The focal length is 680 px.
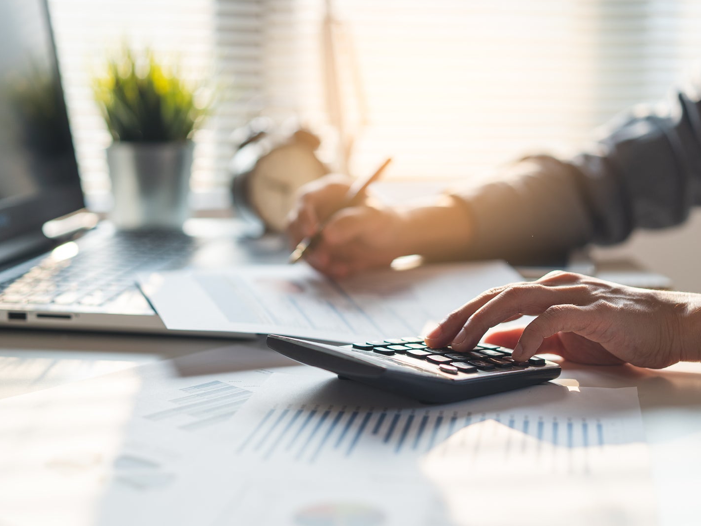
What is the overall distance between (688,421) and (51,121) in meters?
0.97

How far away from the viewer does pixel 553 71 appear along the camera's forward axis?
1656 millimetres

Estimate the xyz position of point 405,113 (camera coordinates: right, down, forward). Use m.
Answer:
(0.13, -0.36, 1.63)

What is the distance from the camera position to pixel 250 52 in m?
1.57

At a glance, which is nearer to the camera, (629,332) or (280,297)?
(629,332)

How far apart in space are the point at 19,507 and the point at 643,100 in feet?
5.66

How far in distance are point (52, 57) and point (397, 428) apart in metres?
0.95

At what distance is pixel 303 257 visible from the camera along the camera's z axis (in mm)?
800

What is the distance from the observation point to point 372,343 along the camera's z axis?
471 millimetres

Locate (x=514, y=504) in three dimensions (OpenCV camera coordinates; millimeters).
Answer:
(72, 105, 296)

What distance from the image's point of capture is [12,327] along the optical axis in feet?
2.03

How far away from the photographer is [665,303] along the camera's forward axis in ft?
1.66

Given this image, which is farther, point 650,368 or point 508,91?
point 508,91

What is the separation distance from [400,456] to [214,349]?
0.26 metres

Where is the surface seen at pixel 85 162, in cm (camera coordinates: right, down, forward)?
(-61, -23, 157)

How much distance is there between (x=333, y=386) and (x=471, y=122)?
4.30 feet

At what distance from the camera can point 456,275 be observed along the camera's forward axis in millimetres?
783

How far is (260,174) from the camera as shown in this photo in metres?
1.13

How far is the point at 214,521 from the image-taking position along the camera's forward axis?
0.93 feet

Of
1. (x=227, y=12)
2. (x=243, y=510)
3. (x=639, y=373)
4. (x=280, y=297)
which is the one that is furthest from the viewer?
(x=227, y=12)

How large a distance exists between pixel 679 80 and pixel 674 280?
489 mm

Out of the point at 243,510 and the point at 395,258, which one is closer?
the point at 243,510

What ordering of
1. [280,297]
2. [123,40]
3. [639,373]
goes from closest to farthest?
1. [639,373]
2. [280,297]
3. [123,40]
